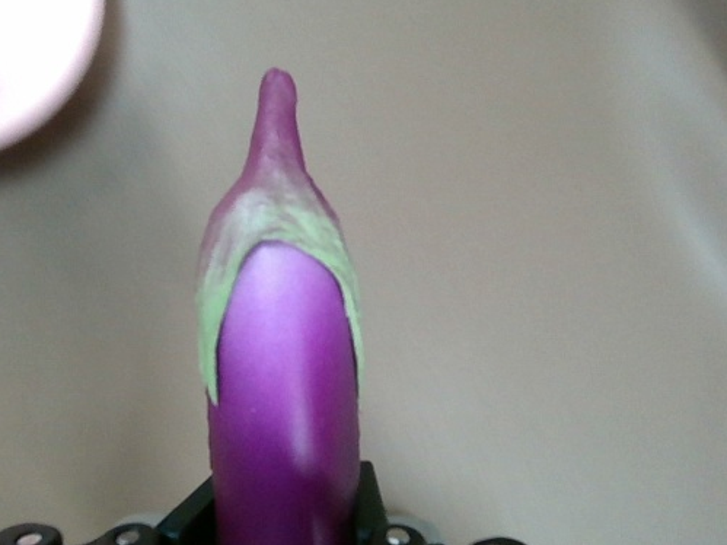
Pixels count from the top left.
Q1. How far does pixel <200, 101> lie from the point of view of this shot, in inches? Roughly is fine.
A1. 14 inches

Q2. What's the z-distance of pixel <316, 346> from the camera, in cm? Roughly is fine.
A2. 11 centimeters

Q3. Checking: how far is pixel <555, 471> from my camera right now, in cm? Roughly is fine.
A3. 38 centimeters

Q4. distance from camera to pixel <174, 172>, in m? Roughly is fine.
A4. 0.34 meters

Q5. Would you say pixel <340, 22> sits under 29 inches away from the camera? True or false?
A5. true

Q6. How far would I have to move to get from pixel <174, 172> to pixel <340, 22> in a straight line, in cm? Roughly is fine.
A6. 14 centimeters

